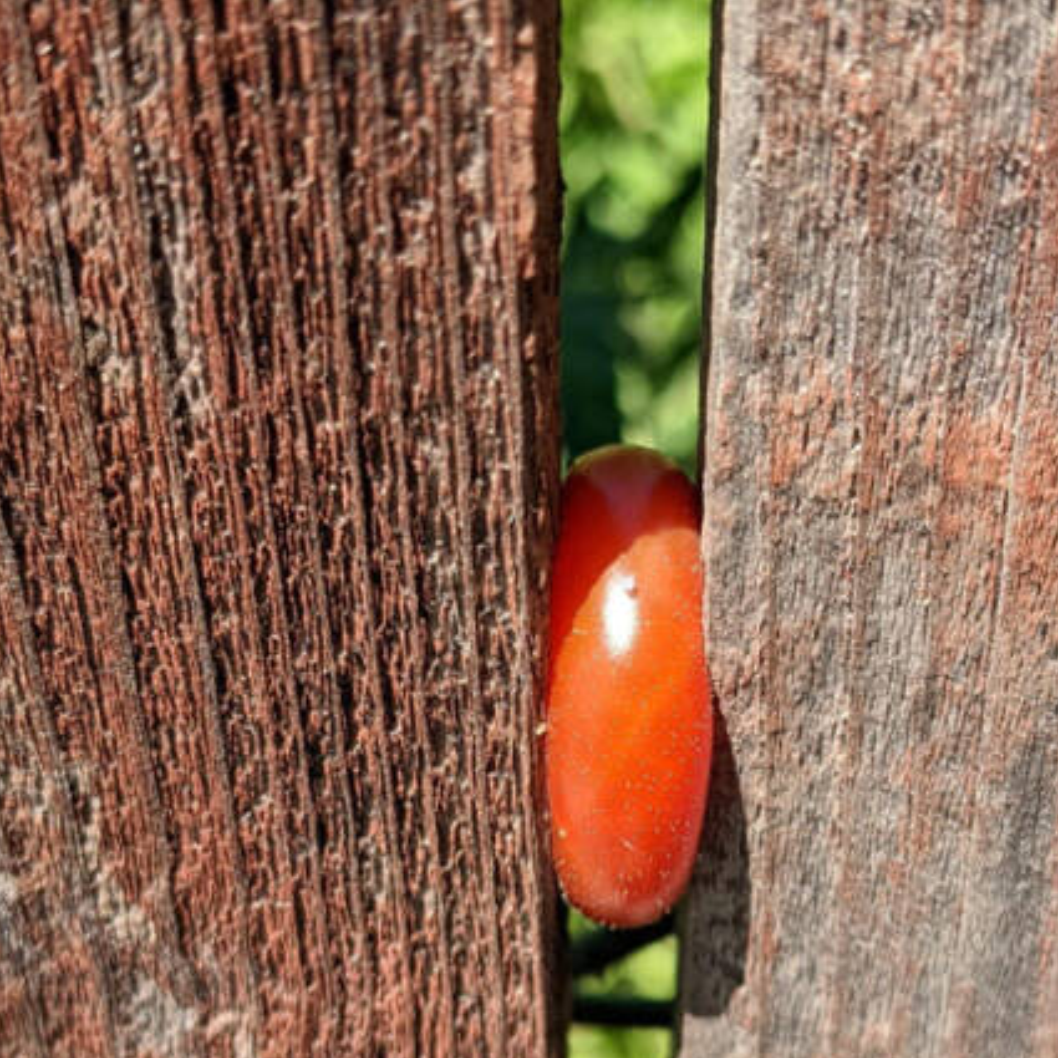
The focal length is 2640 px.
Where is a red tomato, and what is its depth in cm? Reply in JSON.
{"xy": [628, 685], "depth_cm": 17.0}
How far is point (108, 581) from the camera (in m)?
0.163
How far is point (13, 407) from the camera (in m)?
0.157
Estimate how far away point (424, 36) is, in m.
0.148
